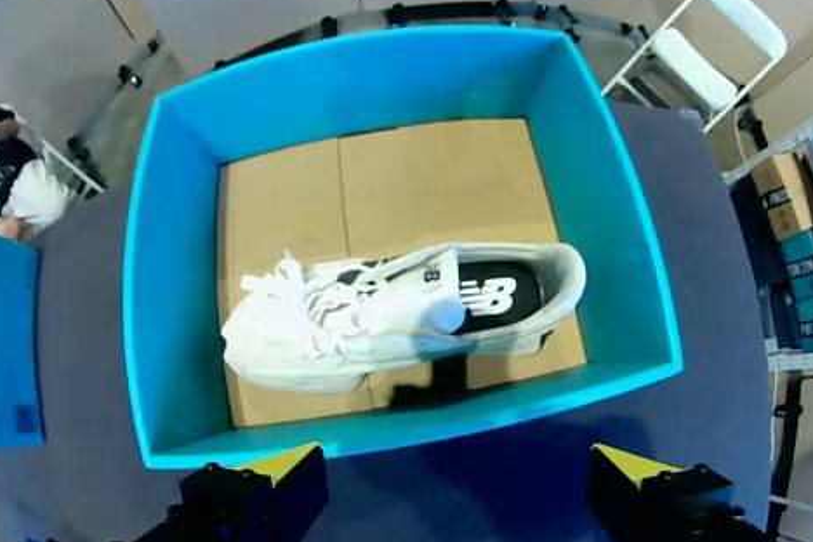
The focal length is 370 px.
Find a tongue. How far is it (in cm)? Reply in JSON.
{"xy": [421, 299], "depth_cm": 22.3}
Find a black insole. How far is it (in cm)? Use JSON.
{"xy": [501, 294], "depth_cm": 29.2}
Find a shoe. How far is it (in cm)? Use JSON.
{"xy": [313, 329], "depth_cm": 23.6}
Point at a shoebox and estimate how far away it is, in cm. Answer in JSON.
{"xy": [336, 89], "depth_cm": 27.2}
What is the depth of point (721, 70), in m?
1.093
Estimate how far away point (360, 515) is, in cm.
30.5
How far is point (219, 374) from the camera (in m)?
0.295
